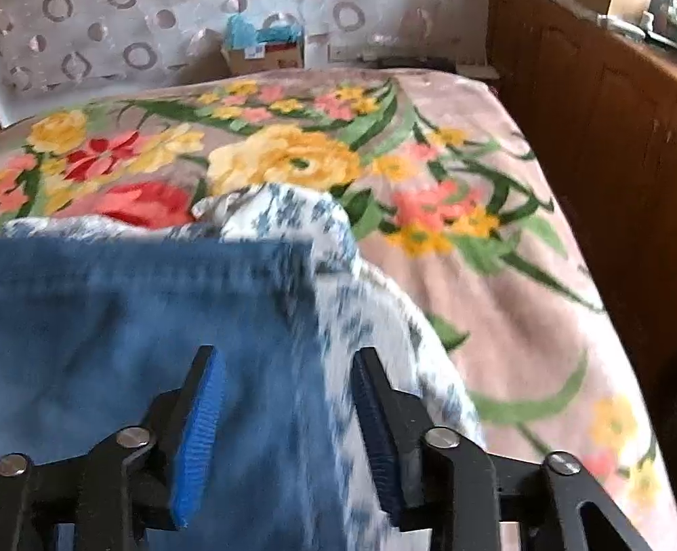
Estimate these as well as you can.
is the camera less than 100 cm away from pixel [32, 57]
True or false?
False
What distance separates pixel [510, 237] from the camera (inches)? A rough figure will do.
Around 26 in
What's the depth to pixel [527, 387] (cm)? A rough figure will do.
Around 48 cm
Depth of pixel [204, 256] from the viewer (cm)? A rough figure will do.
Around 23 cm
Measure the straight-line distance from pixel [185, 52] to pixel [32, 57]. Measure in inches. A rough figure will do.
Around 31 in
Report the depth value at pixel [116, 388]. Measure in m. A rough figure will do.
Around 0.20 m
